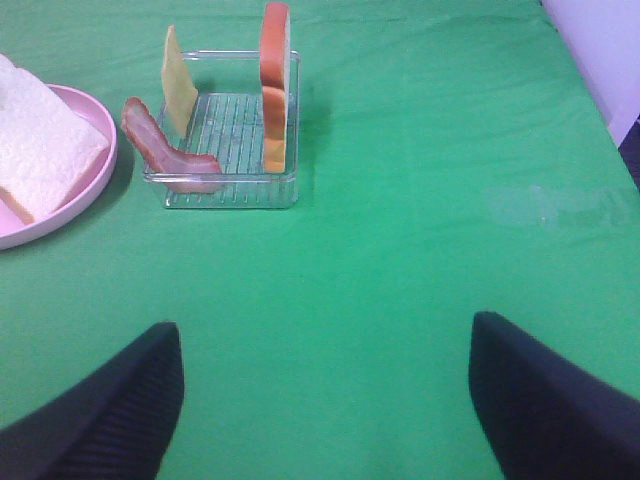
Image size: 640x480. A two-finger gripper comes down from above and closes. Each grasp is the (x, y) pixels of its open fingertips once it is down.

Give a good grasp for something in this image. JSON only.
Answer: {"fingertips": [[195, 209], [206, 149]]}

